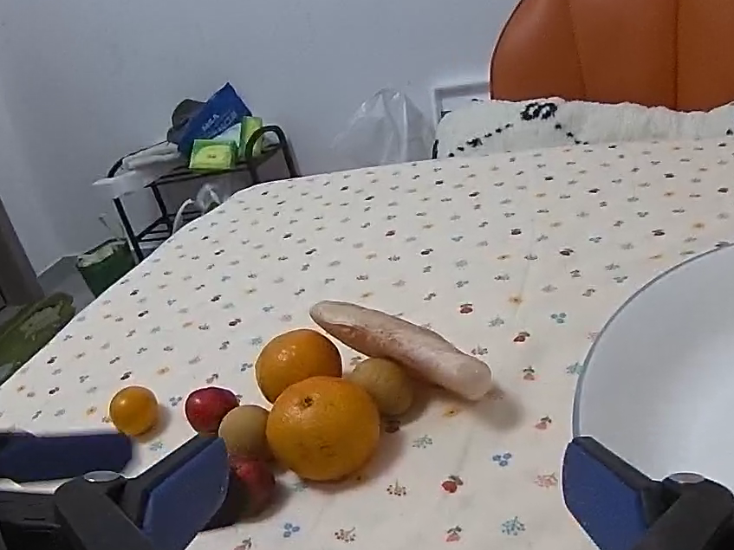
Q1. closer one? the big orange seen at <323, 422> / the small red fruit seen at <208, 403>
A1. The big orange.

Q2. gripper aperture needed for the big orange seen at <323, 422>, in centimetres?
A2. 4.2 cm.

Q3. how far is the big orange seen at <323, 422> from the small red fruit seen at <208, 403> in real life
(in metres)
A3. 0.072 m.

